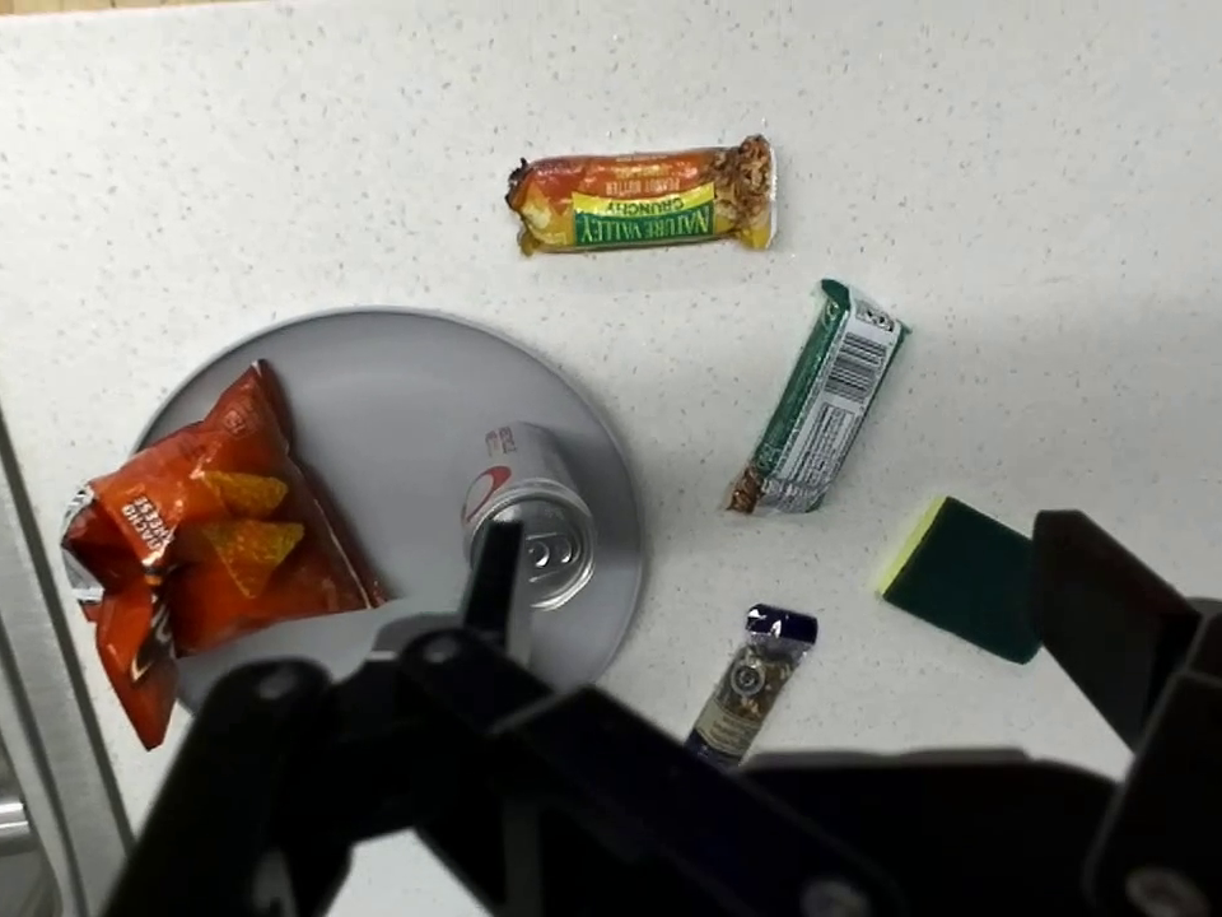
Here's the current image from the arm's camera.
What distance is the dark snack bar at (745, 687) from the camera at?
Depth: 55.0 cm.

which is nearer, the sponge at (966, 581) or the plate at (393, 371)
The plate, by the look of it.

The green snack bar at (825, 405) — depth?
It's roughly 48.7 cm from the lens.

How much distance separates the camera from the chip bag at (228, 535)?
Somewhere near 42.5 cm.

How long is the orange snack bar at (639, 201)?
It's about 12.8 cm long.

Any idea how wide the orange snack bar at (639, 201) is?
Best guess: 4.3 cm.

